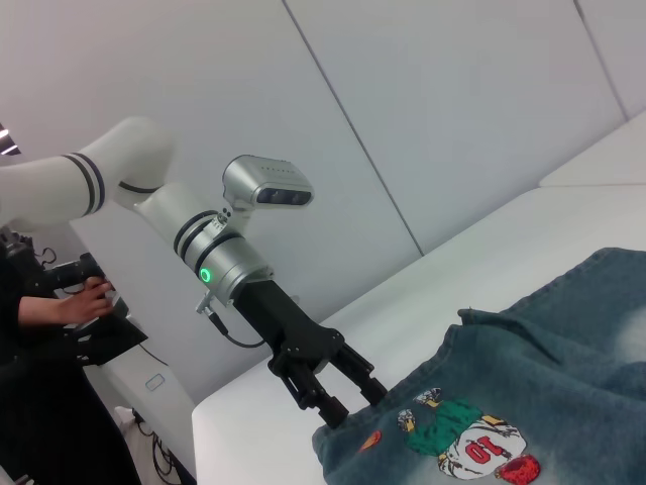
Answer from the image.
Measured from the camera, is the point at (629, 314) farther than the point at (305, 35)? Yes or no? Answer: No.
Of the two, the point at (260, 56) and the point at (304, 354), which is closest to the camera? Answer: The point at (304, 354).
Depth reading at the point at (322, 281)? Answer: 0.884 m.
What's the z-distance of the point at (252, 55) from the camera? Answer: 0.801 m.
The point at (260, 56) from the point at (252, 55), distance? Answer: 0.011 m.
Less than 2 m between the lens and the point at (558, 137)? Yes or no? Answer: Yes.
